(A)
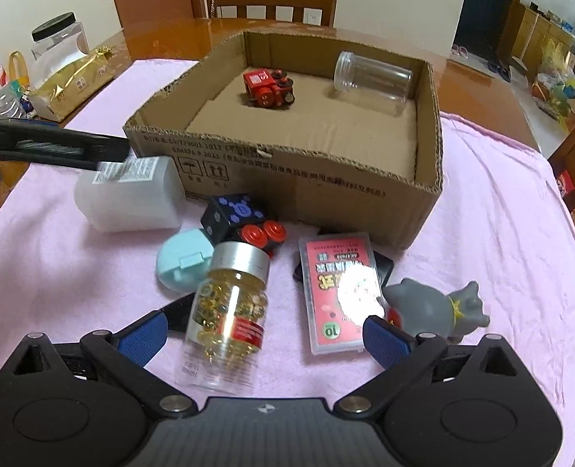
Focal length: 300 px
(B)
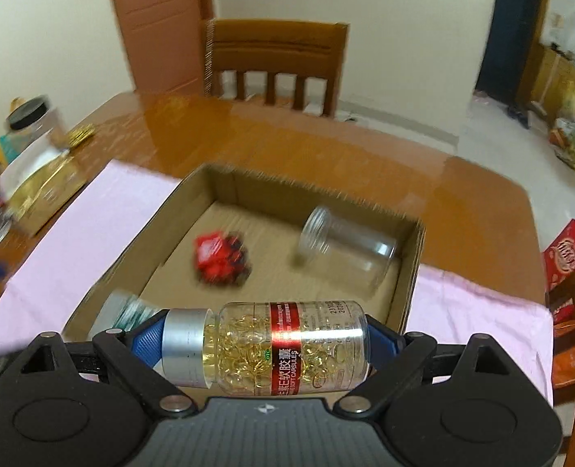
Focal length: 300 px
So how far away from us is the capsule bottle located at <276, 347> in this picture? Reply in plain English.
I'd say 106 millimeters.
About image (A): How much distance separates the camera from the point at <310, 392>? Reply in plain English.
Its depth is about 186 millimeters.
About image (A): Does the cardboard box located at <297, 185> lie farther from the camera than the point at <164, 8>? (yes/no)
no
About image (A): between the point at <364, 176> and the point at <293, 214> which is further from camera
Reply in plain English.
It would be the point at <293, 214>.
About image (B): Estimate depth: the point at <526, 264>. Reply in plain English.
The point at <526, 264> sits about 335 millimeters away.
